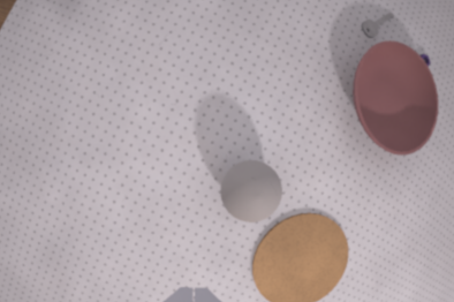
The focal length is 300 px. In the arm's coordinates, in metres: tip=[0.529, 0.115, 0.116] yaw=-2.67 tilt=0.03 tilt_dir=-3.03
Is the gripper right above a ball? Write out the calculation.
Ball: pixel (251, 190)
Where the gripper would land: (192, 229)
Offset right in the image ≈ 0.040 m
Offset up in the image ≈ 0.044 m
Image right, in the arm's axes = (cos(yaw), sin(yaw)) = (cos(-2.67), sin(-2.67)) = (-0.891, -0.454)
Image up, in the arm's axes = (-sin(yaw), cos(yaw)) = (0.454, -0.891)
Move = offset right · image right + offset up · image up = 0.040 · (-0.891, -0.454) + 0.044 · (0.454, -0.891) = (-0.016, -0.057) m
Goal = tip + move = (0.529, 0.115) + (-0.016, -0.057) = (0.513, 0.058) m
Length of the move = √((-0.016)² + (-0.057)²) = 0.059 m
Lined up (within 0.02 m)? 0.059 ≥ 0.02, so no
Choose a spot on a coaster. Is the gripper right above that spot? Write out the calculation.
Coaster: pixel (300, 259)
Where the gripper would land: (192, 229)
Offset right in the image ≈ 0.101 m
Offset up in the image ≈ -0.029 m
Image right, in the arm's axes = (cos(yaw), sin(yaw)) = (cos(-2.67), sin(-2.67)) = (-0.891, -0.454)
Image up, in the arm's axes = (-sin(yaw), cos(yaw)) = (0.454, -0.891)
Move = offset right · image right + offset up · image up = 0.101 · (-0.891, -0.454) + (-0.029) · (0.454, -0.891) = (-0.103, -0.020) m
Goal = tip + move = (0.529, 0.115) + (-0.103, -0.020) = (0.426, 0.095) m
Length of the move = √((-0.103)² + (-0.020)²) = 0.105 m
Lined up (within 0.02 m)? 0.105 ≥ 0.02, so no
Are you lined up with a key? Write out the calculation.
Key: pixel (375, 25)
Where the gripper would land: (192, 229)
Offset right in the image ≈ 0.173 m
Offset up in the image ≈ 0.200 m
Image right, in the arm's axes = (cos(yaw), sin(yaw)) = (cos(-2.67), sin(-2.67)) = (-0.891, -0.454)
Image up, in the arm's axes = (-sin(yaw), cos(yaw)) = (0.454, -0.891)
Move = offset right · image right + offset up · image up = 0.173 · (-0.891, -0.454) + 0.200 · (0.454, -0.891) = (-0.063, -0.257) m
Goal = tip + move = (0.529, 0.115) + (-0.063, -0.257) = (0.466, -0.142) m
Length of the move = √((-0.063)² + (-0.257)²) = 0.265 m
Lined up (within 0.02 m)? 0.265 ≥ 0.02, so no
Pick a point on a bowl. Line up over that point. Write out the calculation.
Bowl: pixel (395, 97)
Where the gripper would land: (192, 229)
Offset right in the image ≈ 0.194 m
Offset up in the image ≈ 0.130 m
Image right, in the arm's axes = (cos(yaw), sin(yaw)) = (cos(-2.67), sin(-2.67)) = (-0.891, -0.454)
Image up, in the arm's axes = (-sin(yaw), cos(yaw)) = (0.454, -0.891)
Move = offset right · image right + offset up · image up = 0.194 · (-0.891, -0.454) + 0.130 · (0.454, -0.891) = (-0.114, -0.204) m
Goal = tip + move = (0.529, 0.115) + (-0.114, -0.204) = (0.415, -0.089) m
Length of the move = √((-0.114)² + (-0.204)²) = 0.234 m
Lined up before moving (within 0.02 m)? 0.234 ≥ 0.02, so no
